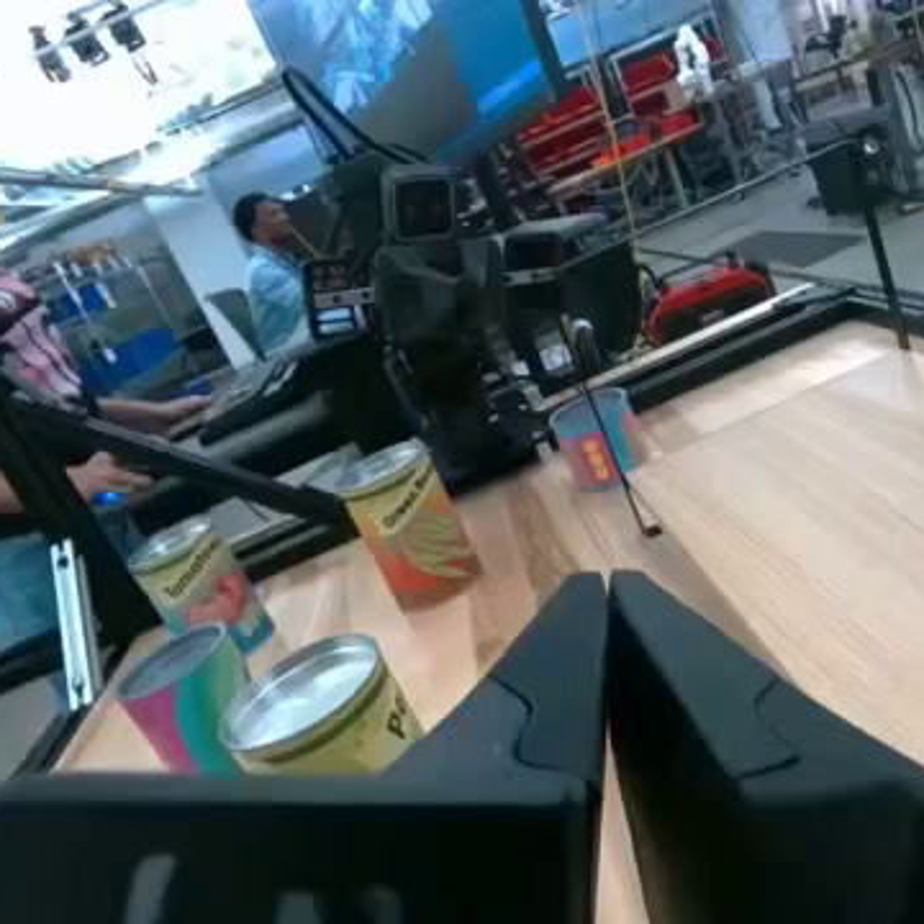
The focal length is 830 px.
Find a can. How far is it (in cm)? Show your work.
Location: (322, 719)
Edge pixels: (240, 763), (394, 681)
Apparent size = √((394 − 240)² + (763 − 681)²) = 174 px
Actual size ≈ 6.3 cm
Distance = focal length × actual size ÷ apparent size = 830 × 6.3 ÷ 174 = 30.1 cm
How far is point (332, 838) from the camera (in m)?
0.03
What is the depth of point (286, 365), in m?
1.20
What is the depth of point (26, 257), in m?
4.47
